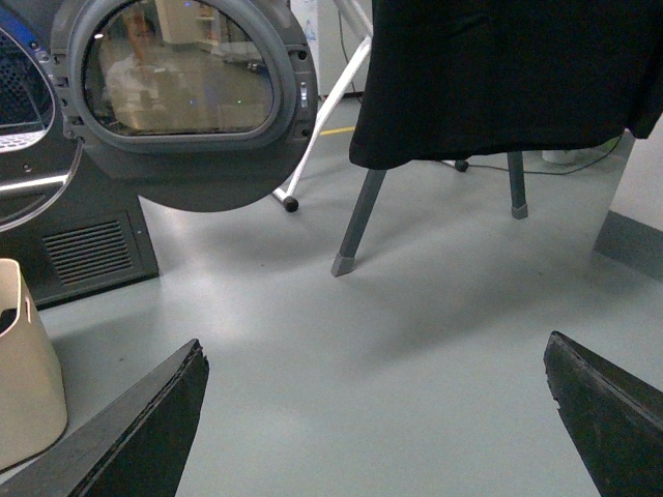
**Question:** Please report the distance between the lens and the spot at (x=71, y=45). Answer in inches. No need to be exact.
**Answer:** Estimated at 25 inches.

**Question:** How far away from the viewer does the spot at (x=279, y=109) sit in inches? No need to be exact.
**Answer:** That's 27 inches.

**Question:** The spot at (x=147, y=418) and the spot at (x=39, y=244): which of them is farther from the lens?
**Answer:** The spot at (x=39, y=244) is deeper.

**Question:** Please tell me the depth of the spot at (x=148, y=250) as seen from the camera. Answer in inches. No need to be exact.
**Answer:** It's about 39 inches away.

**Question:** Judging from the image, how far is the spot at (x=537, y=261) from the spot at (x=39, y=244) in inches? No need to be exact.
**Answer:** My estimate is 48 inches.

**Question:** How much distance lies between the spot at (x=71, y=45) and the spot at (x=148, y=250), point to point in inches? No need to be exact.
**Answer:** My estimate is 19 inches.

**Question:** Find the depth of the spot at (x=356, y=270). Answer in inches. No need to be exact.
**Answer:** It's 43 inches away.

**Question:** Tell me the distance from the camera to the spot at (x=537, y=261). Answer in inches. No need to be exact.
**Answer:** Maybe 45 inches.

